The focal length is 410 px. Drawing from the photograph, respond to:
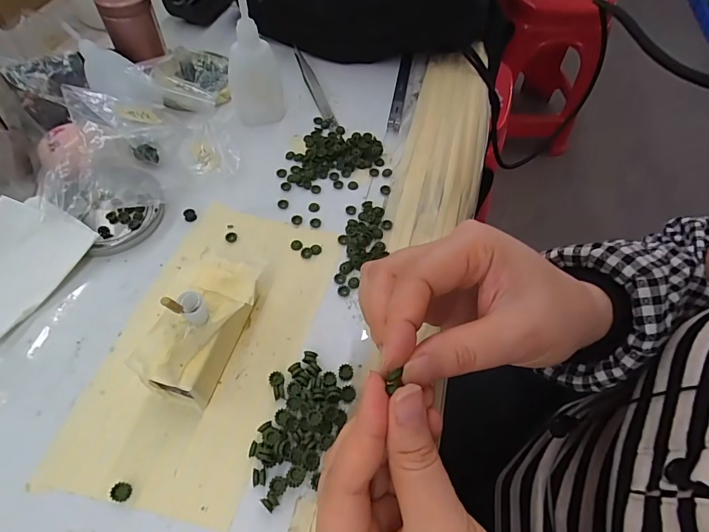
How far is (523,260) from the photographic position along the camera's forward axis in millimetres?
193

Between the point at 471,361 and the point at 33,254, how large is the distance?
0.923 feet

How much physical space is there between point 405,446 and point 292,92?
334 mm

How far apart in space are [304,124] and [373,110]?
6.6 cm

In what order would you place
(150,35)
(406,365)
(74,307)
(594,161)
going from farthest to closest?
(594,161)
(150,35)
(74,307)
(406,365)

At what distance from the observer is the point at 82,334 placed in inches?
9.98

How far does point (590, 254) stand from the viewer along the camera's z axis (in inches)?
9.64

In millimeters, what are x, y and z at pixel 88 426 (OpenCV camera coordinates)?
(-147, 89, 226)

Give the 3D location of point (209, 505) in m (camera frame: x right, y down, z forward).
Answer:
(-0.074, 0.121, 0.207)

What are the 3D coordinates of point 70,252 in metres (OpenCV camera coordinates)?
(-0.191, -0.009, 0.276)

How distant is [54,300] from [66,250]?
3.5 cm

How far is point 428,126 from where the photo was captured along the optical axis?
1.206ft

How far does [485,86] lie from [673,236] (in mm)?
215

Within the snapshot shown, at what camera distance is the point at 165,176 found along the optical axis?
1.044 feet

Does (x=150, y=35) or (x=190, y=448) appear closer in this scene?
(x=190, y=448)

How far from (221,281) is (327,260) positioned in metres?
0.079

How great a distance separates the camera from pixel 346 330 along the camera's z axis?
265mm

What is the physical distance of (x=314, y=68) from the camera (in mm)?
412

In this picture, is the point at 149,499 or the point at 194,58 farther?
the point at 194,58

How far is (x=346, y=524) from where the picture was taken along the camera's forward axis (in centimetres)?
14.9

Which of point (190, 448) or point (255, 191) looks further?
point (255, 191)

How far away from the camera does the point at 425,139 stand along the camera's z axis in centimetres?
35.8

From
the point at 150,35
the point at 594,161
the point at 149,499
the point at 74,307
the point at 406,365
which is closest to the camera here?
the point at 406,365
